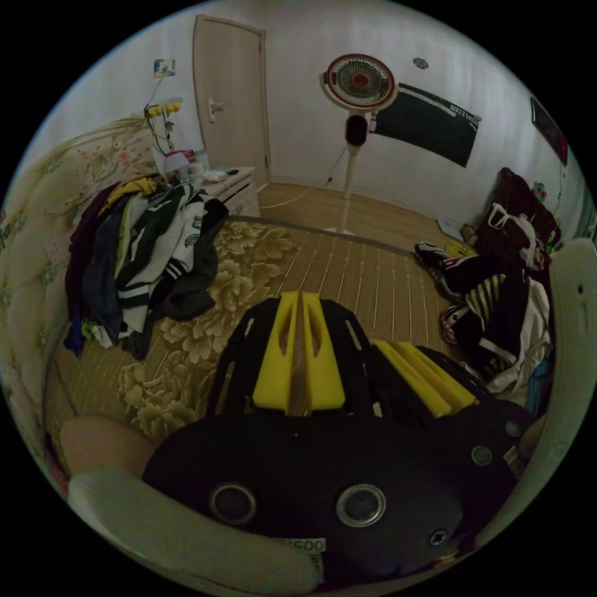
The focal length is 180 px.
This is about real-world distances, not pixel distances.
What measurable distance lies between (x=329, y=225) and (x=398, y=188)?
5.372 ft

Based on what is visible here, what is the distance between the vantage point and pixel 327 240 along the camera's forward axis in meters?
0.827

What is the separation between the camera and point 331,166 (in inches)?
95.95

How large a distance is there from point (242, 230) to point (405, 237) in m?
2.114

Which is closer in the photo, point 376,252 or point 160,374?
point 160,374

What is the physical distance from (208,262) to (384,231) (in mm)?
2160

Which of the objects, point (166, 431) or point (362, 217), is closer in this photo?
point (166, 431)

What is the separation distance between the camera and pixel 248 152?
201.8 centimetres

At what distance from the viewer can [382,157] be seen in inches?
79.13

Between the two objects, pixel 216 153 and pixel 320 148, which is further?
pixel 320 148

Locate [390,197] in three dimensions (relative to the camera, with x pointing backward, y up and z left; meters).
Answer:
(-2.515, 1.848, -1.588)

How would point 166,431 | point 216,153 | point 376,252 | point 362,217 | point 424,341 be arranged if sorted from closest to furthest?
point 166,431 < point 424,341 < point 376,252 < point 216,153 < point 362,217

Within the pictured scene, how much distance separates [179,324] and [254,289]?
1.053 ft

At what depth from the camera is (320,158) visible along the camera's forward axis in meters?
2.376

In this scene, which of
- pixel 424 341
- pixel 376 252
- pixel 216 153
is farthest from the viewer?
pixel 216 153

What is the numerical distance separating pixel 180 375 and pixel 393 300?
2.704ft

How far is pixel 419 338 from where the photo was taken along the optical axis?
0.555m

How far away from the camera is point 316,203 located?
2451 mm

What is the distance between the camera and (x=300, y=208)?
235.3 centimetres

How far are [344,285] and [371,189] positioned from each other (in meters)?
2.866

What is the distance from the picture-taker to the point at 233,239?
82.0 cm

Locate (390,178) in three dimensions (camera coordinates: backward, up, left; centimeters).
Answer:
(-224.4, 206.0, -148.6)

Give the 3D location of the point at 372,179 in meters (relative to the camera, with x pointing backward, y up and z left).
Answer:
(-2.377, 2.076, -1.219)
